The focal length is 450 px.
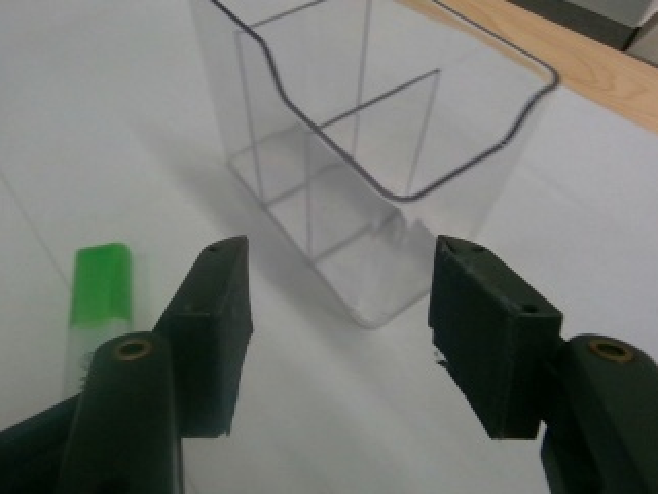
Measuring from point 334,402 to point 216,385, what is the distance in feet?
0.37

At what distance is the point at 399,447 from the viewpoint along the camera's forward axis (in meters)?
0.17

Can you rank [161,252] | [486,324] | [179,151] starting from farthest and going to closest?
[179,151], [161,252], [486,324]

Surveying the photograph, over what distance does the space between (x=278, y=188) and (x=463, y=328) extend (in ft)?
0.40

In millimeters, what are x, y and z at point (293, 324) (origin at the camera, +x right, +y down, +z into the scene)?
(-16, 34, 195)

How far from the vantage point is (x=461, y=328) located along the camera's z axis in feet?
0.29

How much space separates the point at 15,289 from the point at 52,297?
20 mm

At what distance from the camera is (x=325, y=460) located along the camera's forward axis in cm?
16.5

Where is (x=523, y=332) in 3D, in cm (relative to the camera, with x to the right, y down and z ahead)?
(3.1, 1.4, 7.3)

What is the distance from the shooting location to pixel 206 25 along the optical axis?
16.7 centimetres

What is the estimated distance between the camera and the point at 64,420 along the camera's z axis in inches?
2.39

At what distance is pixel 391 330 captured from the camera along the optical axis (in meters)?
0.20

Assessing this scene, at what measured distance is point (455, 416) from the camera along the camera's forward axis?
0.18 m

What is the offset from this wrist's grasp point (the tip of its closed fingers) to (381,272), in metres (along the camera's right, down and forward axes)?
(0.016, 0.002, 0.043)

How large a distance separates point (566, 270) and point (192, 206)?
0.19 metres

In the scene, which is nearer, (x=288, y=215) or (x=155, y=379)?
(x=155, y=379)

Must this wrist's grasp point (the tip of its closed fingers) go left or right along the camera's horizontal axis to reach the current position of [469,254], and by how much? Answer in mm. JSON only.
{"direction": "right", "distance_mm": 27}

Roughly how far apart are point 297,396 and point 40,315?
122 mm

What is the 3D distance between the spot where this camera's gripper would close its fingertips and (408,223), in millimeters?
30

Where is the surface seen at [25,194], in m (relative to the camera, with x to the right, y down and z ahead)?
(-0.164, -0.028, 0.231)

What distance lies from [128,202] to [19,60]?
0.539 ft

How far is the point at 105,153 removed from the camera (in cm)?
24.9

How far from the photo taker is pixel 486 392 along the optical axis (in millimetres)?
81

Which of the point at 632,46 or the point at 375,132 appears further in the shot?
the point at 632,46

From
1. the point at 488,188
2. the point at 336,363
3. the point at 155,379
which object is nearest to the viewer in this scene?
the point at 155,379

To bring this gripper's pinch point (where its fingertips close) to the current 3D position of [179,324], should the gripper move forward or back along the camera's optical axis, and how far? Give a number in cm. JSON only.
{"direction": "back", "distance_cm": 4.2}
